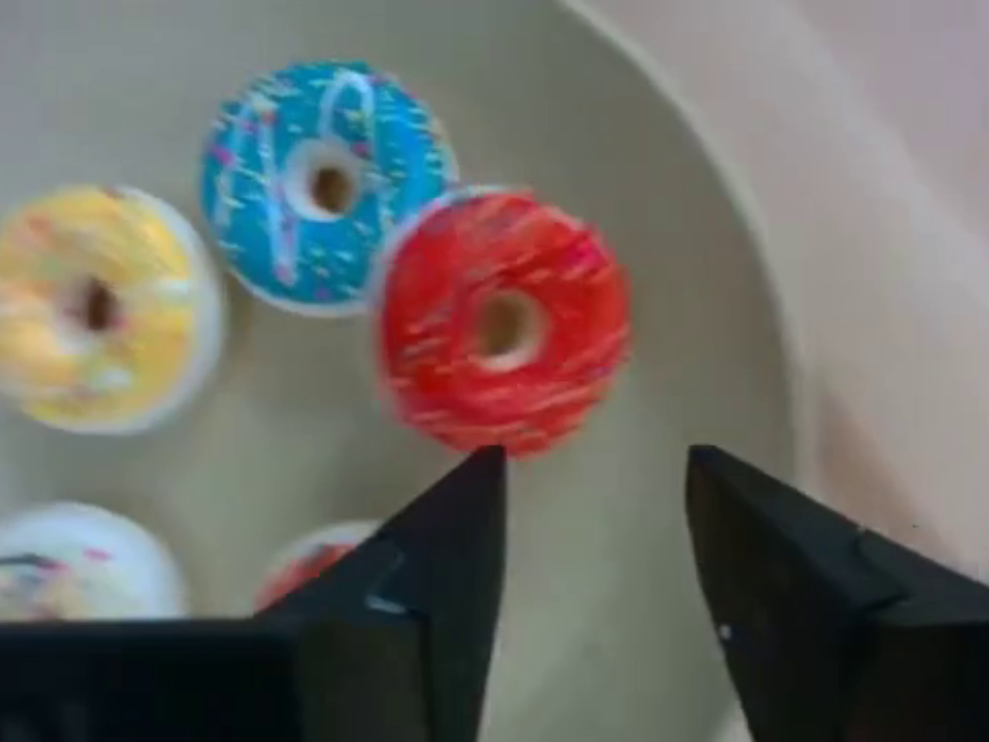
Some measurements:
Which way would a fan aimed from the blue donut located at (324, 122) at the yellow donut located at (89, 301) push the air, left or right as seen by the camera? left
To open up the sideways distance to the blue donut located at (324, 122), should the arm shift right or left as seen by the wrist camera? right
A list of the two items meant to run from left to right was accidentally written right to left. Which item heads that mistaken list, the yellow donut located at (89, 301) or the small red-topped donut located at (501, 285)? the small red-topped donut
